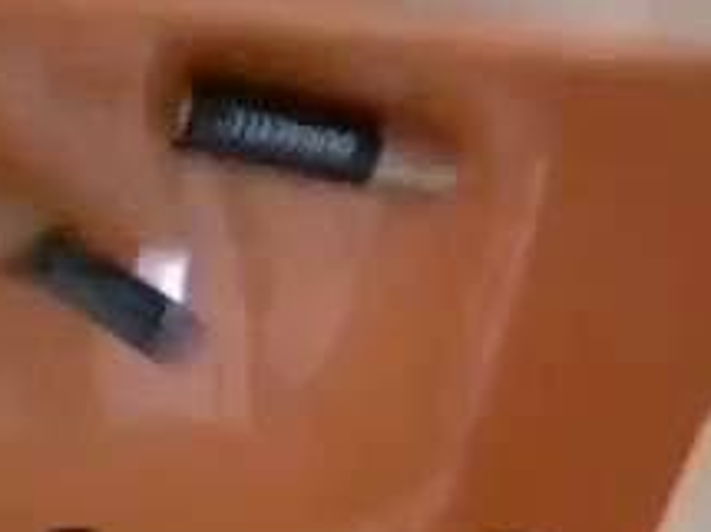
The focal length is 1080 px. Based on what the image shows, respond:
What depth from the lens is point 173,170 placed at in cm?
17.8

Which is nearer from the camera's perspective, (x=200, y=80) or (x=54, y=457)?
(x=200, y=80)

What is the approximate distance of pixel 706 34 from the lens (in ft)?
0.684

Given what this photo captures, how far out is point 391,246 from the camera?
0.200 metres

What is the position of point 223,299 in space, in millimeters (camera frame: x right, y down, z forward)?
(-24, 6, 192)

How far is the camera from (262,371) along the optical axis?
0.201 metres

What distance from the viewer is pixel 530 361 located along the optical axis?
21.0 centimetres

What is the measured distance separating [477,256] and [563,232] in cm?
1.6

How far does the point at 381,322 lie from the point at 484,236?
25mm

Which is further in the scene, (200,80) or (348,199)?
(348,199)

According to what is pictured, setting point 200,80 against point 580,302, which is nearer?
point 200,80

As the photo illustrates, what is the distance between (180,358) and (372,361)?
3.9cm

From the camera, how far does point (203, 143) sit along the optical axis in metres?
0.169

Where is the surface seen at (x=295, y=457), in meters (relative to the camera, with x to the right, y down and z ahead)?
(-0.012, 0.039, 0.213)

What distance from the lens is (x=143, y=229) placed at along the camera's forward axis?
0.180 m

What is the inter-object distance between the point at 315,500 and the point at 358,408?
23mm

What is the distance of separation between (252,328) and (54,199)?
45 mm

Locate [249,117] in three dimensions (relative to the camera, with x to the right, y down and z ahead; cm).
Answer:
(-1.7, -2.3, 16.9)

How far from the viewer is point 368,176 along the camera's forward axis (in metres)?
0.188

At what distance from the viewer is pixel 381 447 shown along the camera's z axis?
0.219 m

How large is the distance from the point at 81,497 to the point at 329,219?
0.071 meters
